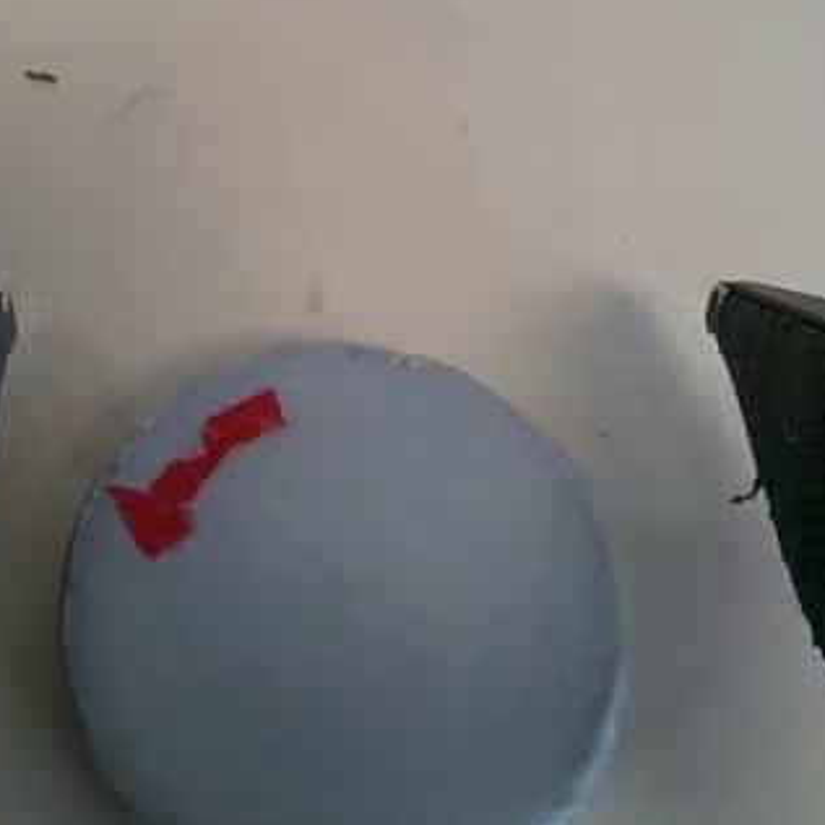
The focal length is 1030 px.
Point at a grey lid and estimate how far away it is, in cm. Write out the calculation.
Position in the image: (350, 688)
Edges: (66, 619), (618, 619)
Span in pixels = 618 - 66 = 552 px
Real span ≈ 4.9 cm
Depth = focal length · real span / span in pixels = 1030 · 4.9 / 552 = 9.1 cm
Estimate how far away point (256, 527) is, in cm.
9.1
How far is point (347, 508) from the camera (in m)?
0.093
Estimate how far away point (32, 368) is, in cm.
11.8
